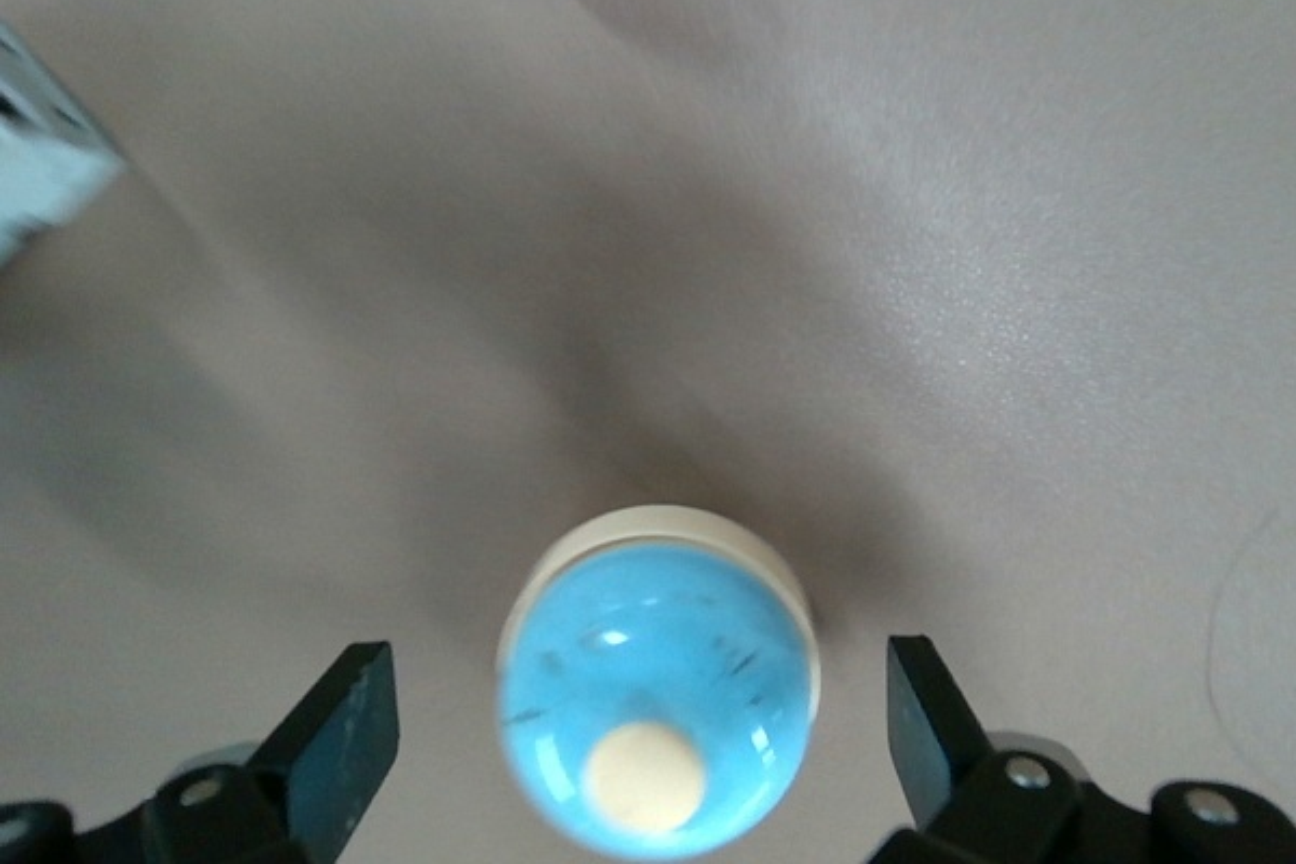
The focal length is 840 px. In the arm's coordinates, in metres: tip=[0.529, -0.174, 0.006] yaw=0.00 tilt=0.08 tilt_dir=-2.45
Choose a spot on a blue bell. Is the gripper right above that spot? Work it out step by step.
Blue bell: pixel (657, 694)
Going straight down, the gripper lands at: (641, 653)
Error right in the picture: about 0.006 m
Error up in the picture: about 0.010 m, after correcting for the viewing angle (in raw pixels, the point is below the landing spot)
Picture right, in the arm's axes = (cos(yaw), sin(yaw)) = (cos(0.00), sin(0.00)) = (1.000, 0.000)
Picture up, in the arm's axes = (-sin(yaw), cos(yaw)) = (0.000, 1.000)
Move = error right * picture right + error up * picture up = 0.006 * (1.000, 0.000) + 0.010 * (0.000, 1.000) = (0.006, 0.010) m
New position = tip + move = (0.529, -0.174) + (0.006, 0.010) = (0.535, -0.164) m
Length of the move = sqrt(0.006^2 + 0.010^2) = 0.012 m
Lined up (within 0.02 m)? 0.012 < 0.02, so yes
